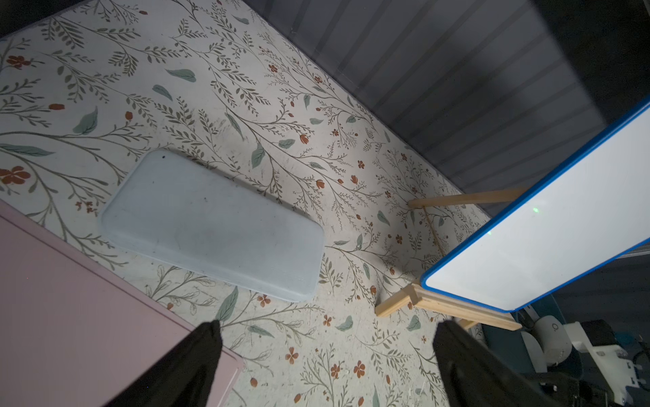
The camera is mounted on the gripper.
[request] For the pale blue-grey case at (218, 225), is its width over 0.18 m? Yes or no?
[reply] no
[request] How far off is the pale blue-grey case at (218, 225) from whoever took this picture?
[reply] That's 0.220 m.
